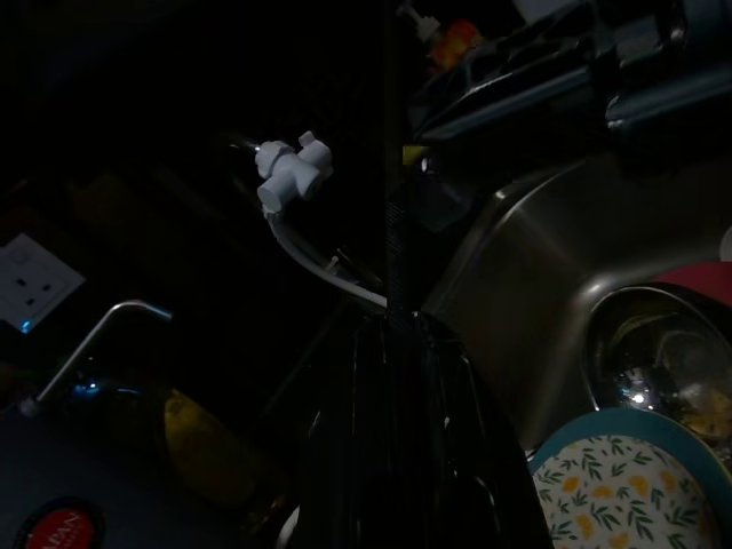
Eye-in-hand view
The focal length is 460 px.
Input: Please determine how far apart the point at (516,197) and the point at (222,501) are. (Unit: cm) Just the number.
Output: 54.1
Input: closer one? the point at (53,257) / the point at (516,197)
Output: point at (53,257)
Input: Tell me the distance between the camera and the point at (673,493). (Unit: cm) Just the number.
Output: 36.1
Input: Of the two, the point at (602,241) and the point at (222,501), which is closest to the camera?
Output: point at (222,501)
Input: The point at (591,220) to the point at (673,493), how far, in cm? Just the number.
Output: 36.0
Input: I need the actual distance from the point at (53,257) to the point at (602,241), not the on-screen one. (Unit: cm) Just the number.
Output: 68.3
Input: How far off is the point at (295,160) from whoever took this picture, in cm? Just the number.
Output: 41.8
Input: How far into the scene is the point at (591,220), counting from the camera, in cm? Just the number.
Output: 61.2
